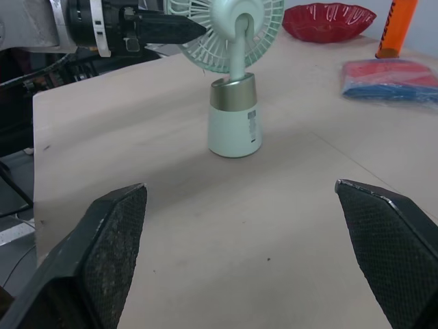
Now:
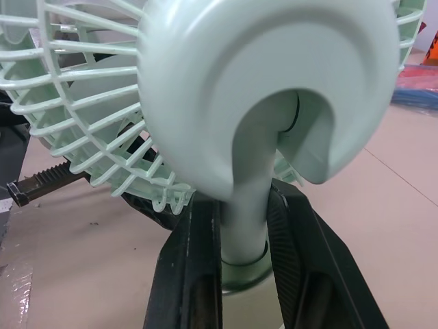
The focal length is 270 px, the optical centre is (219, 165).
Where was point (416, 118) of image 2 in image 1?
[375, 111]
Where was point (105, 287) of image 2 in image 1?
[137, 304]
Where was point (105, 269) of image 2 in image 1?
[133, 290]
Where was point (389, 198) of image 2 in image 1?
hidden
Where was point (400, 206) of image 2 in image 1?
hidden
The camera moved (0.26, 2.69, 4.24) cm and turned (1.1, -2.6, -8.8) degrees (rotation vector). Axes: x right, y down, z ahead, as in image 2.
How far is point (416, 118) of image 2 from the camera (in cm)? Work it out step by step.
In image 1: (375, 111)
Lens distortion: small
Without the rotation = (375, 111) rotated by (-1.1, 2.6, 8.8) degrees = (398, 141)
Disparity in y = 141 - 118 = 23 px
Pixels from centre = 141 - 165 = -24 px
Depth = (focal length * move down - pixels from centre * move ahead) / disparity = (270 * 2.69 - (-24) * 4.24) / 23 = (726.3 - (-101.76)) / 23 = 828.06 / 23 = 36.0 cm
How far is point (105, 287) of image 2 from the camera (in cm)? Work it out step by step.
In image 1: (137, 304)
Lens distortion: small
Without the rotation = (137, 304) rotated by (-1.1, 2.6, 8.8) degrees = (129, 295)
Disparity in x = 129 - 105 = 24 px
Pixels from centre = 129 - 219 = -90 px
Depth = (focal length * move right - pixels from centre * move ahead) / disparity = (270 * 0.26 - (-90) * 4.24) / 24 = (70.2 - (-381.6)) / 24 = 451.8 / 24 = 18.8 cm
